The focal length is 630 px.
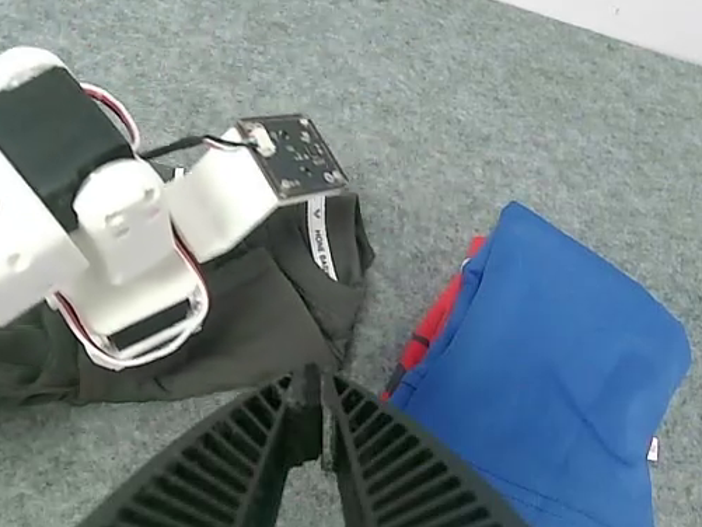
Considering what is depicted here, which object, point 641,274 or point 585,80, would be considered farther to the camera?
point 585,80

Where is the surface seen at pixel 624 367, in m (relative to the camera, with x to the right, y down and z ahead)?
(0.152, 0.058, 0.348)

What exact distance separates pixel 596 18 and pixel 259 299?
389mm

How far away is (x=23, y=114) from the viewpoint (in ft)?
0.521

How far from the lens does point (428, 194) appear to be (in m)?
0.423

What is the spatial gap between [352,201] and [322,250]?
39 millimetres

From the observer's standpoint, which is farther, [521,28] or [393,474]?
[521,28]

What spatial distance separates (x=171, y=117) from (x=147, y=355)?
0.663ft

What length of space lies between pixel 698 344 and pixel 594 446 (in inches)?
6.30

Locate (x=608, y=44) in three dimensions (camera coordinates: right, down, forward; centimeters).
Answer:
(22.2, -18.9, 54.8)

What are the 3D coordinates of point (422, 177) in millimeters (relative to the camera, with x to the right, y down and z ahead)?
(48, -58, 428)

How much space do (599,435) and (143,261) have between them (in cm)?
25.3

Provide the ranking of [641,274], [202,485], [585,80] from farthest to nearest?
[585,80]
[641,274]
[202,485]

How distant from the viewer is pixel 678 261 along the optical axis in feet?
1.513

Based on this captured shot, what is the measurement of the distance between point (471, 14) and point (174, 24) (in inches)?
9.25

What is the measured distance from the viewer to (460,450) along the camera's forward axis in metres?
0.312

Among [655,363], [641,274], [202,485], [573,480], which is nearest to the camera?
[202,485]

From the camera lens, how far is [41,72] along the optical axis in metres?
0.163

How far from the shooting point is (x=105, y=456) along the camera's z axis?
0.302 metres

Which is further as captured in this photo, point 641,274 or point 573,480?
point 641,274

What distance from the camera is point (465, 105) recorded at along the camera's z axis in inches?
18.44

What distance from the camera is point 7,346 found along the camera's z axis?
0.308 metres

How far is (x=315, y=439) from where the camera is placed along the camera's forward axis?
0.409ft
